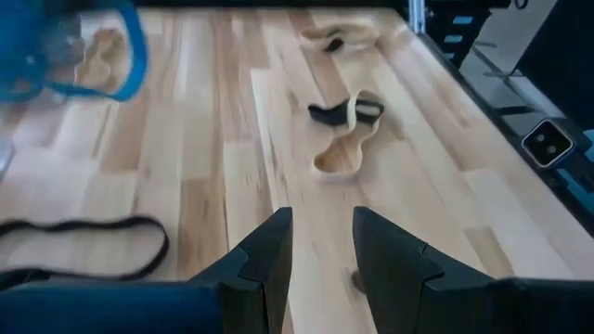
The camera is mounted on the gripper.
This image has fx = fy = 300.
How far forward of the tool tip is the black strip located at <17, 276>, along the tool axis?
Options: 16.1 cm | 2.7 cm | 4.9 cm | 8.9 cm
8.9 cm
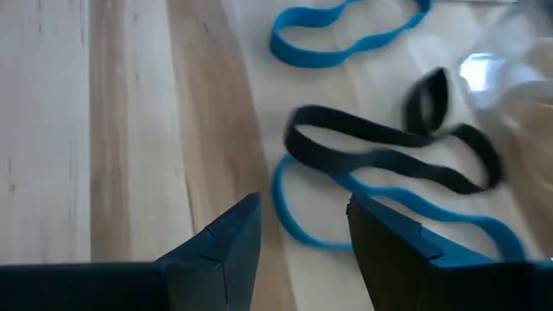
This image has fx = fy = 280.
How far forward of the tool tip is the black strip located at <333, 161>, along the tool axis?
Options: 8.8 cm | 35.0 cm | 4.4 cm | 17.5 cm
4.4 cm
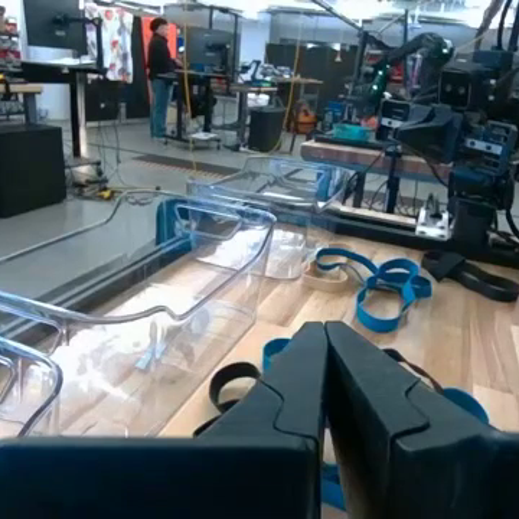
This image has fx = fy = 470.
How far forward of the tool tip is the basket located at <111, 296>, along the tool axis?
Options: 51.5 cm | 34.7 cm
34.7 cm
